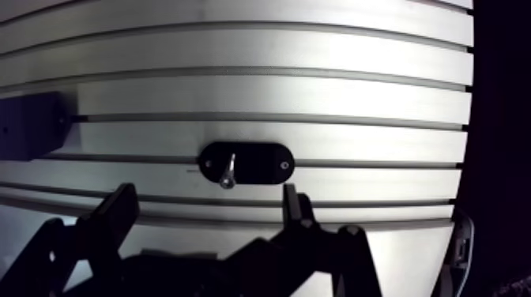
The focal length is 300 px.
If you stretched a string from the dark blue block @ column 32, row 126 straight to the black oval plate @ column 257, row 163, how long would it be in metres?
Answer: 0.267 m
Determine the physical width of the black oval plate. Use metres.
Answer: 0.043 m
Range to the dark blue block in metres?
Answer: 0.275 m
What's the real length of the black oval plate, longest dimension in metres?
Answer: 0.104 m
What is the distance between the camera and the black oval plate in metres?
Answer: 0.319 m
